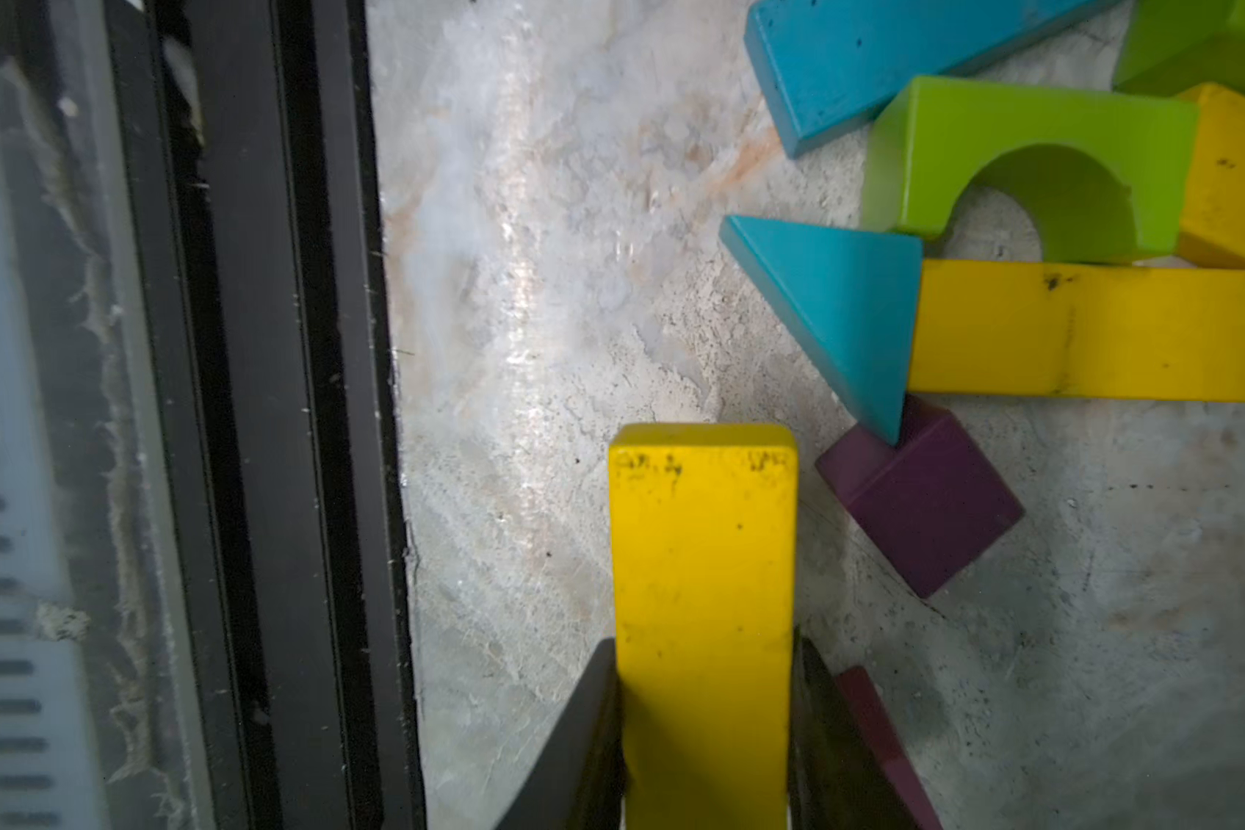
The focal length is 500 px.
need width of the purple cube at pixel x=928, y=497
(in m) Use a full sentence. The purple cube at pixel x=928, y=497 is approximately 0.030 m in width.
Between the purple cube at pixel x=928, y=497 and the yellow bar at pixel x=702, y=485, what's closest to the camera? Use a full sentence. Measured from the camera, the closer of the purple cube at pixel x=928, y=497 and the yellow bar at pixel x=702, y=485 is the yellow bar.
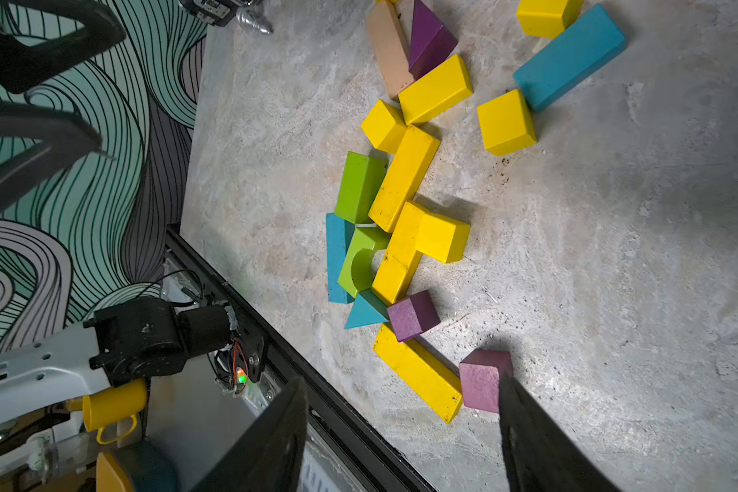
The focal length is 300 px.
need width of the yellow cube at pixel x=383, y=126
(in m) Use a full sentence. The yellow cube at pixel x=383, y=126 is approximately 0.037 m in width.
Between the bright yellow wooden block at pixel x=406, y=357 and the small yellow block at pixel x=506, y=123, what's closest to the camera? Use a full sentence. Measured from the camera, the closer of the bright yellow wooden block at pixel x=406, y=357 and the small yellow block at pixel x=506, y=123 is the small yellow block.
